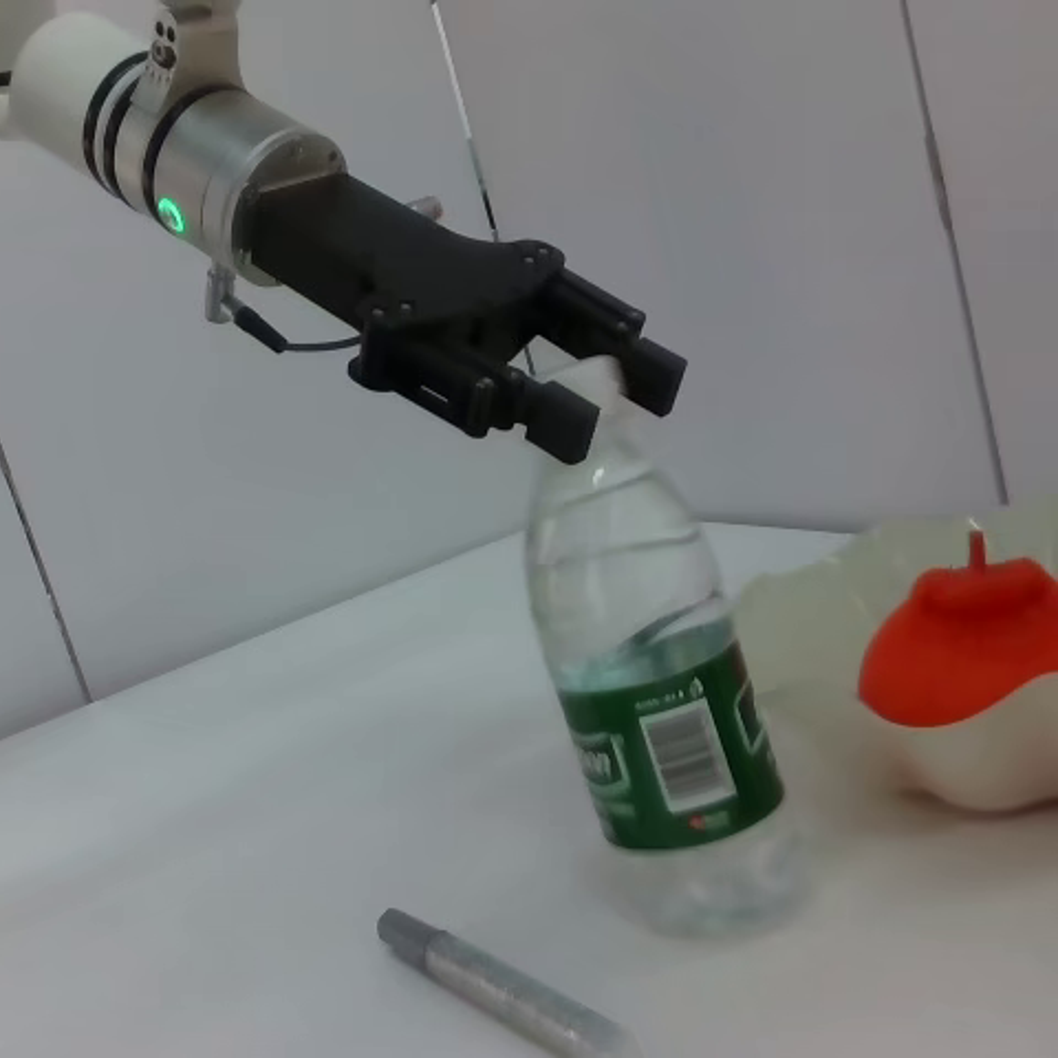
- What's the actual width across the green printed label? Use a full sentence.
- Width-wise, the green printed label comes in at 0.056m.
